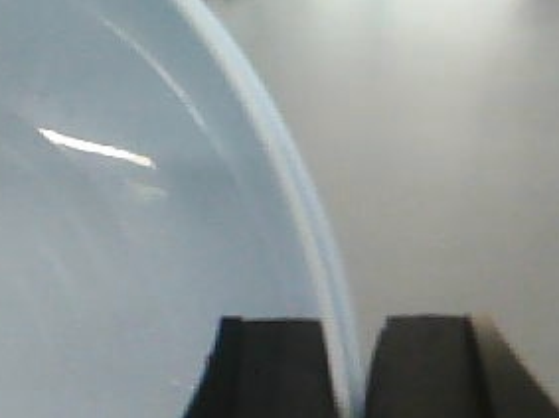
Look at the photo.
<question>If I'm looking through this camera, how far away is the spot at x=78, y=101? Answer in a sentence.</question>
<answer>From the lens, the spot at x=78, y=101 is about 16.4 centimeters away.</answer>
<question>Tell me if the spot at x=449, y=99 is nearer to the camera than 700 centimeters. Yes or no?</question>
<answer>Yes.</answer>
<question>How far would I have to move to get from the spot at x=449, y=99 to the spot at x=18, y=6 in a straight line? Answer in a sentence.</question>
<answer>The segment joining the spot at x=449, y=99 and the spot at x=18, y=6 has a length of 270.9 centimeters.</answer>
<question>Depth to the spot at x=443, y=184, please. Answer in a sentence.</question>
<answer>The spot at x=443, y=184 sits 233.9 centimeters from the camera.</answer>
